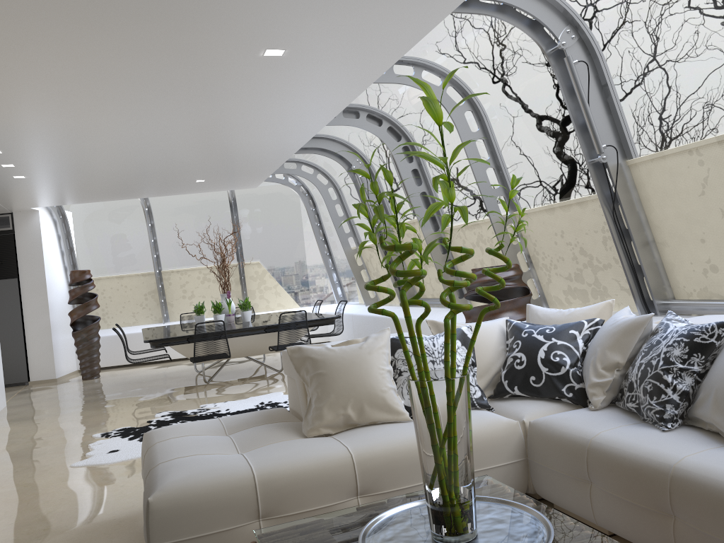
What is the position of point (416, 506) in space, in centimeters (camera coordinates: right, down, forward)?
(20, 86, 229)

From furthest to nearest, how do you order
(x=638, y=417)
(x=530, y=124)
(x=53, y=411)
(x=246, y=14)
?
(x=53, y=411), (x=530, y=124), (x=246, y=14), (x=638, y=417)

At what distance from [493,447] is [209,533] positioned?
141 cm

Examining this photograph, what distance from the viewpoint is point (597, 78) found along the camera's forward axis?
4.65 metres

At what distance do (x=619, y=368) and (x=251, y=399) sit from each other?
4713 millimetres

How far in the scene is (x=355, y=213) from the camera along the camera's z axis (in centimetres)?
1026

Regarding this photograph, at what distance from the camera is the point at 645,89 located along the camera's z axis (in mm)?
4374

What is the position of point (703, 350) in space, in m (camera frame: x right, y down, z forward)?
(1.48, 0.34, 2.72)

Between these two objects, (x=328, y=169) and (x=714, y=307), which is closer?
(x=714, y=307)

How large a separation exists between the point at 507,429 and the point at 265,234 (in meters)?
9.33

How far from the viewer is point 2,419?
745 centimetres

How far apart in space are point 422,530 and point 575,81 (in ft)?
11.8

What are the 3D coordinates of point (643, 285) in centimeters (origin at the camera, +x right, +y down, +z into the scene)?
(217, 11, 483)

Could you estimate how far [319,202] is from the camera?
459 inches

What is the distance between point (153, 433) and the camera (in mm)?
3719

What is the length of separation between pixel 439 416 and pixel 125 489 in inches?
123

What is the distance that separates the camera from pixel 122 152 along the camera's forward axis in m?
6.97

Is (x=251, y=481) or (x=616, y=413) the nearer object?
(x=251, y=481)

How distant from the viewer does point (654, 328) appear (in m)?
3.35

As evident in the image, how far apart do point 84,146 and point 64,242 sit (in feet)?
18.0

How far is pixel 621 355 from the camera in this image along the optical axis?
3131mm

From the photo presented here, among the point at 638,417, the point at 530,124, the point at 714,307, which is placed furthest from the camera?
the point at 530,124

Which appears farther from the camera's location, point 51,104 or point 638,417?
point 51,104
